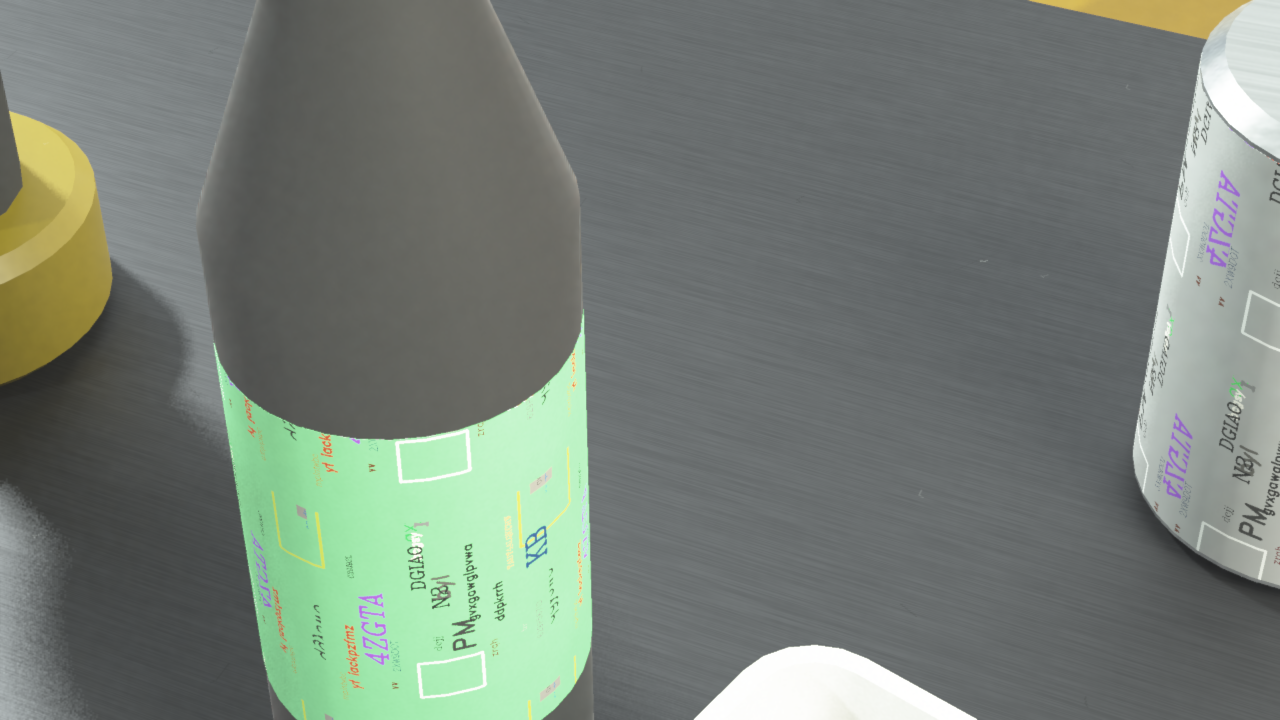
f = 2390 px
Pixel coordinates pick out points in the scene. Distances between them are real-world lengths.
The spot at (204, 359) and the spot at (167, 60) sit about 0.130 m from each other.
The spot at (512, 455) lies at a distance from the spot at (417, 410) of about 0.021 m.
Along the camera's viewing axis, the spot at (204, 359) is 0.559 m out.
By my estimate, the spot at (139, 35) is 0.666 m from the camera.
Seen from the camera, of the spot at (17, 540) and the spot at (301, 292) the further one is the spot at (17, 540).
Comparing the spot at (167, 60) with the spot at (417, 410), the object at greater depth is the spot at (167, 60).
The z-distance from the camera to the spot at (512, 455) is 0.378 m.
